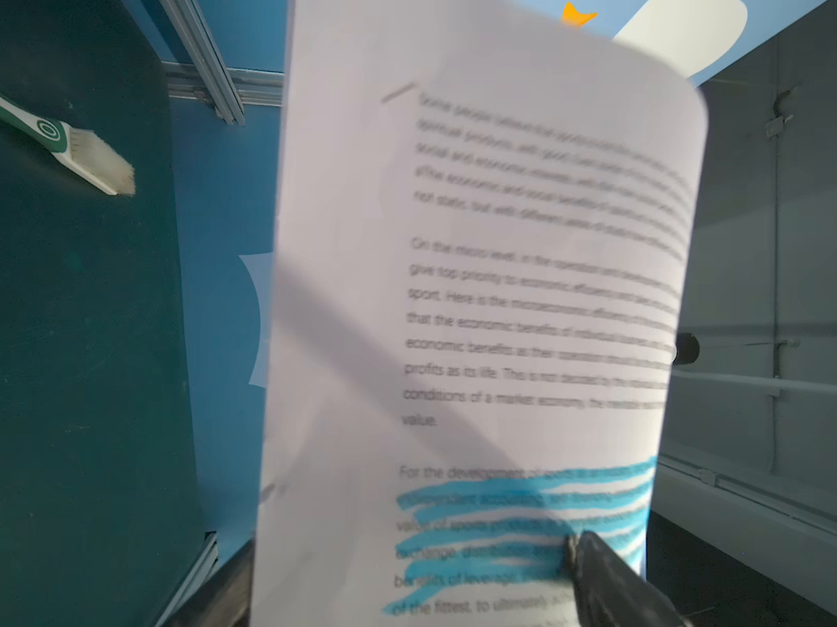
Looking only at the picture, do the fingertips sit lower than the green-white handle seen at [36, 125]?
yes
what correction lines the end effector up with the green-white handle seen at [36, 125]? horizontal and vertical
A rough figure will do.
left 30 centimeters and up 11 centimeters
